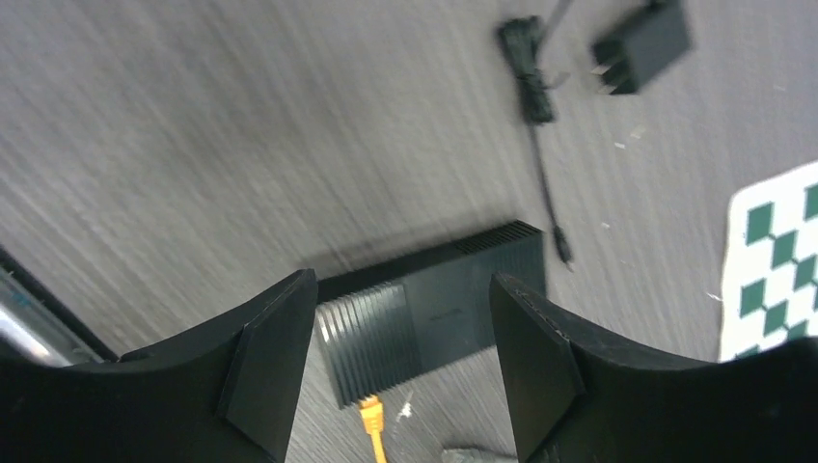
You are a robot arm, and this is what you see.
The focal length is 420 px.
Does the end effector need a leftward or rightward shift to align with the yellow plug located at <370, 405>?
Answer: left
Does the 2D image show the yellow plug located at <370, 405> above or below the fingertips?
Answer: below
